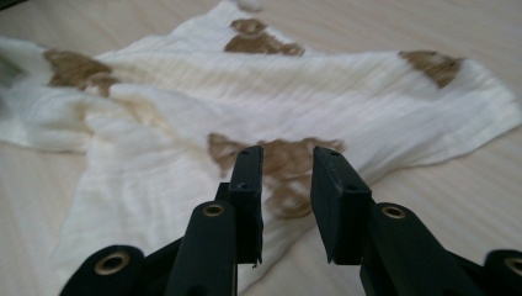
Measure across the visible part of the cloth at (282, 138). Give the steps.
Physical size ~ 29.4 cm
Edge pixels: (86, 171), (516, 100)
Apparent size = sqrt((516 - 86)**2 + (171 - 100)**2) = 436 px
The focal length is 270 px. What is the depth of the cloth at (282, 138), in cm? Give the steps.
Depth = focal length * physical size / apparent size = 270 * 29.4 / 436 = 18.2 cm
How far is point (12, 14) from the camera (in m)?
0.286
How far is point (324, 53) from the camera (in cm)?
22.1
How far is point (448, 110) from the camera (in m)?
0.183
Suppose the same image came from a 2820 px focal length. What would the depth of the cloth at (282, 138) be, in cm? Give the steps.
Depth = focal length * physical size / apparent size = 2820 * 29.4 / 436 = 190.2 cm
